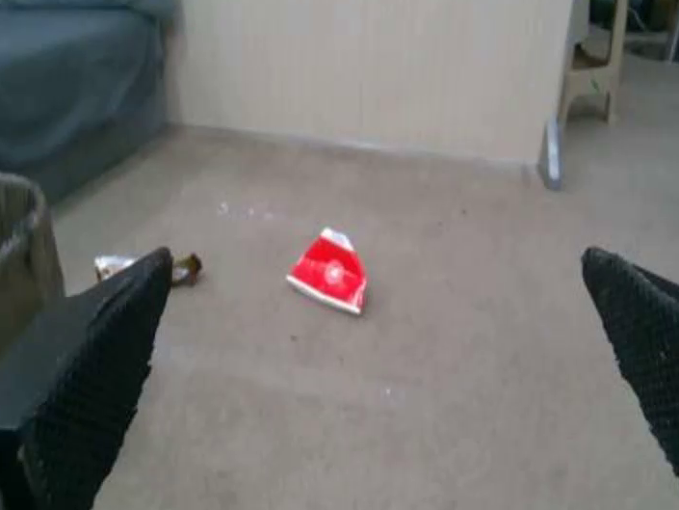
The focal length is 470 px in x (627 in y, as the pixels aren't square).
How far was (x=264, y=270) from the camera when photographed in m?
0.94

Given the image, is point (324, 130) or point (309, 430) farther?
point (324, 130)

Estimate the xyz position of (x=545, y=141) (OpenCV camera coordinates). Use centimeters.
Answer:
(59.4, -24.6, 135.7)

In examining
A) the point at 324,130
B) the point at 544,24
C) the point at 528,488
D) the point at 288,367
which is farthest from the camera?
the point at 324,130

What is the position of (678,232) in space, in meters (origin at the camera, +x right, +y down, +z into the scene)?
(0.799, -0.039, 1.105)

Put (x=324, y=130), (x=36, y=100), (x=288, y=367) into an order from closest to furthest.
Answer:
(x=288, y=367), (x=36, y=100), (x=324, y=130)

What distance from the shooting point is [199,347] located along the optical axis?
769 mm

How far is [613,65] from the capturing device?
1.78m

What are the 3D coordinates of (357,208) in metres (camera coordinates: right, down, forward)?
(0.044, -0.085, 1.168)

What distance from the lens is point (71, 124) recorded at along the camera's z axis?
1.15 m

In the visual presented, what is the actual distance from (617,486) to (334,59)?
1.14 meters

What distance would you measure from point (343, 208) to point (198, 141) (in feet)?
1.95

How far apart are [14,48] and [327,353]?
867mm

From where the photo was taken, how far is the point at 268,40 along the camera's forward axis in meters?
1.46

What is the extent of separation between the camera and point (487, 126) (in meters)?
1.41

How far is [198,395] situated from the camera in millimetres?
687

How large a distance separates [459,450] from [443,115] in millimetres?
965

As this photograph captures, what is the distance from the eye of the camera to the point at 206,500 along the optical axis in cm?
56.1

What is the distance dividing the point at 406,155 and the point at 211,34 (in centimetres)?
68.7

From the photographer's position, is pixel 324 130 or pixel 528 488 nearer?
pixel 528 488

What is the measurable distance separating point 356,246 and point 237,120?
2.505 ft

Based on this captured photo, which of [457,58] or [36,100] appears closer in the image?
[36,100]

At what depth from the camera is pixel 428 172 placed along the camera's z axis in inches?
53.29
